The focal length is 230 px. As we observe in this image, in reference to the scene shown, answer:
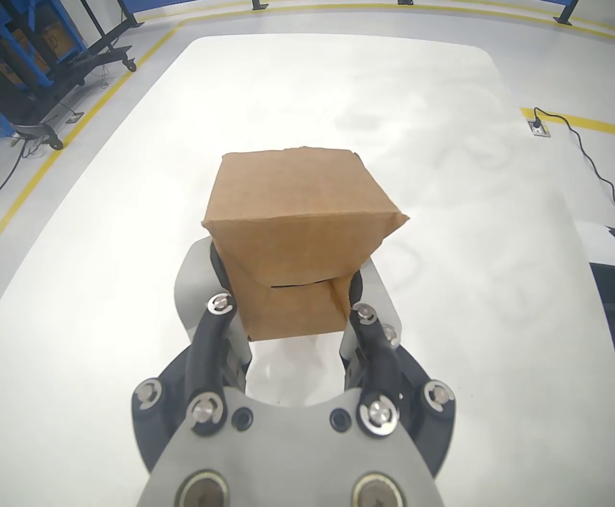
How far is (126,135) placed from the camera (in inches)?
12.84

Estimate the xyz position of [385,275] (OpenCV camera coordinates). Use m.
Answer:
(0.082, 0.016, 0.206)

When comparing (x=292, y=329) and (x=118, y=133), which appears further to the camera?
(x=118, y=133)

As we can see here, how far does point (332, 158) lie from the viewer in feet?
0.400

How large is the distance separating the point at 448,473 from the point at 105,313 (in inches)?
11.83

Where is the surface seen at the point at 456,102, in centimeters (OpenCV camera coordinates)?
(23.8, -22.8, 31.7)

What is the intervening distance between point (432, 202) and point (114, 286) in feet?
1.102

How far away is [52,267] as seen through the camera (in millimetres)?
233

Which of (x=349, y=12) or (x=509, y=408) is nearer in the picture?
(x=509, y=408)

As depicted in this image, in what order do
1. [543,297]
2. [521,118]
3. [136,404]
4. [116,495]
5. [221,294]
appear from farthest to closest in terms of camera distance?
[521,118] > [543,297] > [116,495] > [221,294] > [136,404]

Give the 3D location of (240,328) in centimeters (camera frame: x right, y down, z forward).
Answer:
(-2.1, 2.8, 9.1)

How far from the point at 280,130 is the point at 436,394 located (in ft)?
1.067

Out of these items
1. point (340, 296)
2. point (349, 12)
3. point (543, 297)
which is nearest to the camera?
point (340, 296)

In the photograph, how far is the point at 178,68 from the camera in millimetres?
409

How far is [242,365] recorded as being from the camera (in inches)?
3.68

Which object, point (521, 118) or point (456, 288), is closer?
point (456, 288)

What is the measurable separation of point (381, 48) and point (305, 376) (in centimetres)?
54.4

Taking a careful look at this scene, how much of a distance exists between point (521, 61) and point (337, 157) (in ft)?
7.852

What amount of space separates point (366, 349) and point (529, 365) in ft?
0.626

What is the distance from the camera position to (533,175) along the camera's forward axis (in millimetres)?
249

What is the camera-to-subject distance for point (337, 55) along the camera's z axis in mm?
392

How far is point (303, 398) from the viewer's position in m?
0.167

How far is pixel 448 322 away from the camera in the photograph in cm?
18.5
